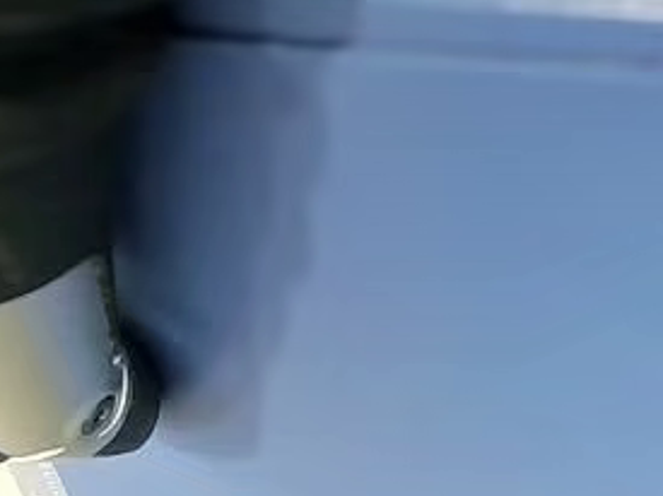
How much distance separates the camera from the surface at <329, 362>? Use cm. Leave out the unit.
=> 9.5
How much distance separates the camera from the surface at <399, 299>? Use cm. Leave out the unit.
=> 8.6
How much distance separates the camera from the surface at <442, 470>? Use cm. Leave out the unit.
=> 9.6
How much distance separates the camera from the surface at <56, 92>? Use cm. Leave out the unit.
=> 6.7
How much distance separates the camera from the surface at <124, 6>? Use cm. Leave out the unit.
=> 6.4
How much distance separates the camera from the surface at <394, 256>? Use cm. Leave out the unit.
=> 8.3
